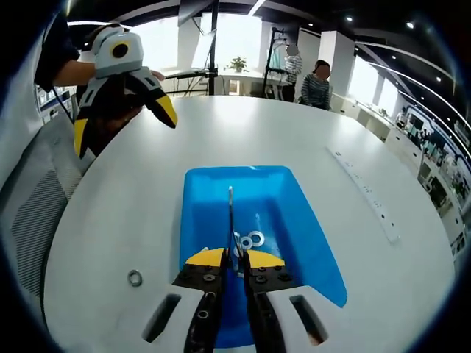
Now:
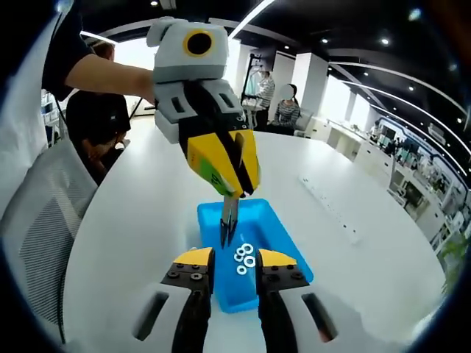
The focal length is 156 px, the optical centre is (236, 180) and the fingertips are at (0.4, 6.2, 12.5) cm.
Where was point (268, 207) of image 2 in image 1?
[290, 178]
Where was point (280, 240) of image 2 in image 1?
[302, 224]
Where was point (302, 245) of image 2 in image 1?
[331, 232]
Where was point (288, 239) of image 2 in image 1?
[313, 222]
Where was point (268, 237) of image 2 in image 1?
[287, 220]
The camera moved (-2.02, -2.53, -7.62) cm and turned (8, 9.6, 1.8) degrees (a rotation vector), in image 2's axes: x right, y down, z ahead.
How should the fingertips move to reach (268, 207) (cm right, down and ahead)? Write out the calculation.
Same point in image 1: (290, 178)
Lens distortion: small
Corrected for the turn = (290, 178) rotated by (-8, -9.6, -1.8) degrees = (263, 198)
Parallax in y = 198 - 207 = -9 px, too small to triangulate
Depth ≈ 26.4 cm
Right of the camera ≈ 5.5 cm
Down from the camera ≈ 4.8 cm
Offset = (right, down, depth) - fingertips = (5.5, 4.8, 26.4) - (0.4, 6.2, 12.5) = (5.1, -1.4, 13.9) cm
Would the fingertips close on that exact spot? no
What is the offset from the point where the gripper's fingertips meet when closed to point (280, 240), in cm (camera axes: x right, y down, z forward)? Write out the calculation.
Same point in image 1: (302, 224)
Lens distortion: small
Corrected for the turn = (302, 224) rotated by (-8, -9.6, -1.8) degrees = (277, 244)
Parallax in y = 244 - 240 = 4 px, too small to triangulate
Depth ≈ 22.4 cm
Right of the camera ≈ 6.8 cm
Down from the camera ≈ 9.5 cm
Offset = (right, down, depth) - fingertips = (6.8, 9.5, 22.4) - (0.4, 6.2, 12.5) = (6.4, 3.3, 9.9) cm
Would the fingertips close on that exact spot? no
